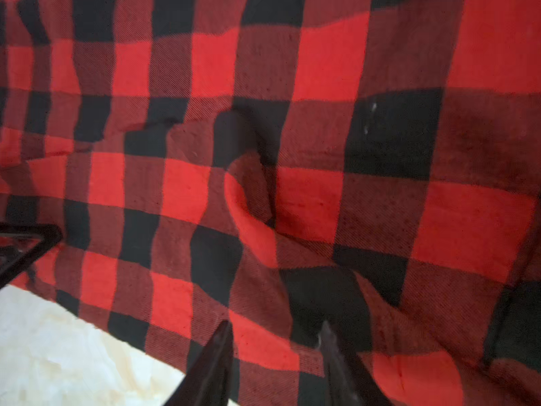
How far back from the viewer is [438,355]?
0.10 metres

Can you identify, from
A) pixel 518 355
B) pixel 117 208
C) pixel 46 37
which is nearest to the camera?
pixel 518 355

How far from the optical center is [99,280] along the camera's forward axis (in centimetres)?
19.4

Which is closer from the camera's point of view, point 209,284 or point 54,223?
point 209,284

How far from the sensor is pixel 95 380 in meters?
0.21

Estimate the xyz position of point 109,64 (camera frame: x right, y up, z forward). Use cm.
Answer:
(-12.1, 9.7, 17.3)

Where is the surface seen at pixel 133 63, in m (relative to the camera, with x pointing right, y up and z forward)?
(-0.098, 0.094, 0.165)

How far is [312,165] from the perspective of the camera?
0.417 ft

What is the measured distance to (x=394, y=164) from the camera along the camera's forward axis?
0.371ft

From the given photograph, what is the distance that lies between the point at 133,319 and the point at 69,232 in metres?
0.10

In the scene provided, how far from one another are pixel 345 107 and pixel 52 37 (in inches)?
9.77

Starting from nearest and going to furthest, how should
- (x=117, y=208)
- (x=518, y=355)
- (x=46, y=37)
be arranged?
(x=518, y=355), (x=117, y=208), (x=46, y=37)

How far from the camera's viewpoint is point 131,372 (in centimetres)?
19.7

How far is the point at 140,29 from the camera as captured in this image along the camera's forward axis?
16.1 centimetres

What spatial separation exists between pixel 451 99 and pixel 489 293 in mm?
86

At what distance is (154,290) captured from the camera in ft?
0.57

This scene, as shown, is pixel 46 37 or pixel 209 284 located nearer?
pixel 209 284

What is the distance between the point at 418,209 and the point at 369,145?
3.9cm

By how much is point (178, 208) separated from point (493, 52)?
0.18 metres

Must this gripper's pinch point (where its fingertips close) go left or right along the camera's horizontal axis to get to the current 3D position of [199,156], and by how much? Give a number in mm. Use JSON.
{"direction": "left", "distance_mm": 47}

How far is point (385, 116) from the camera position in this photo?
11.0 cm

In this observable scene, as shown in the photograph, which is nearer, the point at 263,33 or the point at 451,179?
the point at 451,179

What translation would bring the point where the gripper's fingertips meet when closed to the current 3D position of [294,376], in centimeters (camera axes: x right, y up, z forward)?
(1.3, -4.5, 3.9)

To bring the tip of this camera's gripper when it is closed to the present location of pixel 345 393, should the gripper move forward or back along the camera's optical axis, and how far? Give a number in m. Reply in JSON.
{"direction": "back", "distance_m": 0.031}

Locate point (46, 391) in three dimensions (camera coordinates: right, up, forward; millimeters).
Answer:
(-236, -186, 244)

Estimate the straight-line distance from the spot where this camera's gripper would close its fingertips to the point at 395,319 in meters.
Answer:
0.06

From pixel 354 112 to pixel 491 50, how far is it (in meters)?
0.06
